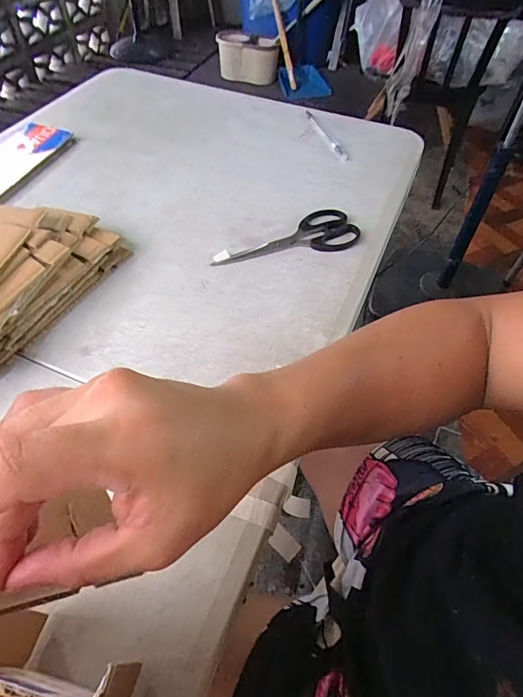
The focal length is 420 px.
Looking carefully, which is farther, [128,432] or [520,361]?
[520,361]

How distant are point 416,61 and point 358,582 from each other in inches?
67.63

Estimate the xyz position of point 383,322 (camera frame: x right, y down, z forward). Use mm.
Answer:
(88, -18, 305)

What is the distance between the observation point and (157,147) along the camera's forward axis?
651mm

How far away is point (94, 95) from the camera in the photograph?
29.94 inches

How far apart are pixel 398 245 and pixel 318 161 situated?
114.7cm

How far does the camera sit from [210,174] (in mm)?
593

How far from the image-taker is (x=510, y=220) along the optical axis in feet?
6.257

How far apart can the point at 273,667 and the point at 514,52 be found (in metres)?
1.934

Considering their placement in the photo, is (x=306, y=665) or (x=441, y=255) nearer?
(x=306, y=665)

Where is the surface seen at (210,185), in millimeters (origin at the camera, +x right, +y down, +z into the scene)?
(-71, -224, 583)

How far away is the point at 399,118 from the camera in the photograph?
179.7cm

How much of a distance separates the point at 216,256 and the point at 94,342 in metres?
0.169

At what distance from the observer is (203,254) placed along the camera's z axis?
501 millimetres

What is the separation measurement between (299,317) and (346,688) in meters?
0.355

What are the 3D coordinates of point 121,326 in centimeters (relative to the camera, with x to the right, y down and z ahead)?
(-14.3, -2.3, 43.3)

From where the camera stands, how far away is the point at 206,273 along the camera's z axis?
48.2cm

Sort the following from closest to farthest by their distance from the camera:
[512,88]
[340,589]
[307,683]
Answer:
[307,683] < [340,589] < [512,88]

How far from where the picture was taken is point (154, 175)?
606 millimetres

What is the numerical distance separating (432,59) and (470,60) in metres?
0.135

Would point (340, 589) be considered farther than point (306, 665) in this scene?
Yes

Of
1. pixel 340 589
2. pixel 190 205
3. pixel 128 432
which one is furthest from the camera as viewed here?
pixel 190 205

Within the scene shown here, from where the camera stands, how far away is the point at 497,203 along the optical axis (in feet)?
6.611
